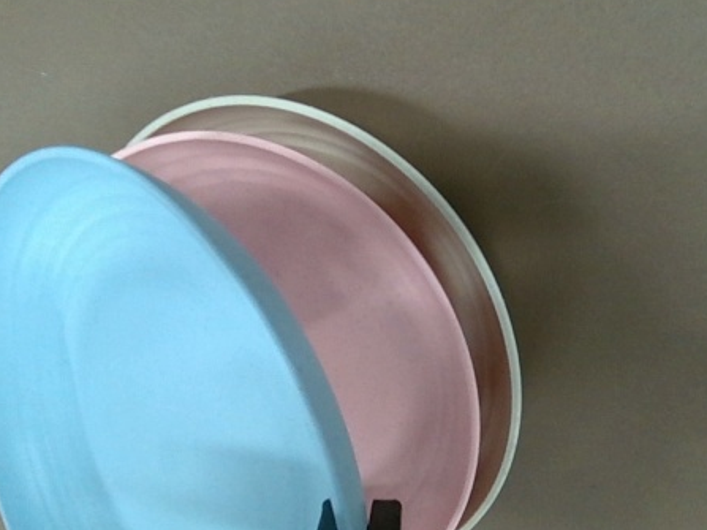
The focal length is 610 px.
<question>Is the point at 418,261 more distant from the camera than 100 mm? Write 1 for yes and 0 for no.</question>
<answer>1</answer>
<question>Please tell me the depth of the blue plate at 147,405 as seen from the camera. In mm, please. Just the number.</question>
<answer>216</answer>
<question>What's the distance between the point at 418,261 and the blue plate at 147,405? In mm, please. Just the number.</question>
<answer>107</answer>
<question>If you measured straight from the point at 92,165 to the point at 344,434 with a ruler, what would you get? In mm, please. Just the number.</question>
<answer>103</answer>
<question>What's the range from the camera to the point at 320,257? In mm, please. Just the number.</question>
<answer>214</answer>
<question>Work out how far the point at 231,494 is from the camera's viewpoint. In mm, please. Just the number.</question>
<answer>202</answer>
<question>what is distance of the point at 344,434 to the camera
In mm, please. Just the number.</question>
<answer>139</answer>
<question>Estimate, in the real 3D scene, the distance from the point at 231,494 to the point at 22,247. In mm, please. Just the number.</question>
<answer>106</answer>
